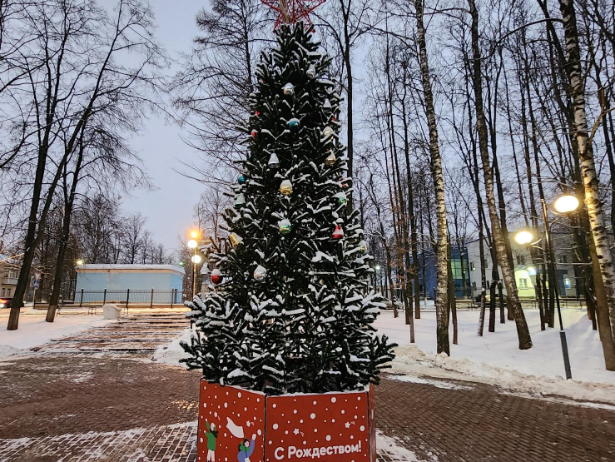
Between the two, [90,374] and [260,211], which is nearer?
[260,211]

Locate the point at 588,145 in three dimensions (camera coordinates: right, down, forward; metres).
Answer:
(6.12, -1.84, 8.44)

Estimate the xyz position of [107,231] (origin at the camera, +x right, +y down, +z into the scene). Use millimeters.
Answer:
(-23731, 45, 40465)

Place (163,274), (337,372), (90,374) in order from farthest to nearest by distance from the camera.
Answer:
(163,274) > (90,374) > (337,372)

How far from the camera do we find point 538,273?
18.7 meters

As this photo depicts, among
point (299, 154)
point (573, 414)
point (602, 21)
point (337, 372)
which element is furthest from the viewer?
point (602, 21)

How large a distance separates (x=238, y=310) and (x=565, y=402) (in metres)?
6.54

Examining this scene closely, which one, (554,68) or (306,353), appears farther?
(554,68)

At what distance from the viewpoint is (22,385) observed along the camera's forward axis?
678 cm

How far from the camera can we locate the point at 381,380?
8090mm

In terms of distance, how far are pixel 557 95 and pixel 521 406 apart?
9441 millimetres

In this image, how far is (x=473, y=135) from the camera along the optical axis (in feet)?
60.2

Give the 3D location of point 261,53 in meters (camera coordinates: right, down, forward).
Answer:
(-0.52, -1.92, 3.98)

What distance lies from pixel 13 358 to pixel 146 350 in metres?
3.78

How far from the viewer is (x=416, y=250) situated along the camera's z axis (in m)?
19.7

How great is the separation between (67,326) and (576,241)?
23.3 m

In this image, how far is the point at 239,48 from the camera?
13687mm

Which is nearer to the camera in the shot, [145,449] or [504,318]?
[145,449]

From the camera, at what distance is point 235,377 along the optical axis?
115 inches

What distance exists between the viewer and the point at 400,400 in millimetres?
6303

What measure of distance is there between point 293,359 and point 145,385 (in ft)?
17.8

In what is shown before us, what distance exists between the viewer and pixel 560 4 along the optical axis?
8.97 meters

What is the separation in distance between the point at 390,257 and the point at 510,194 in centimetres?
707
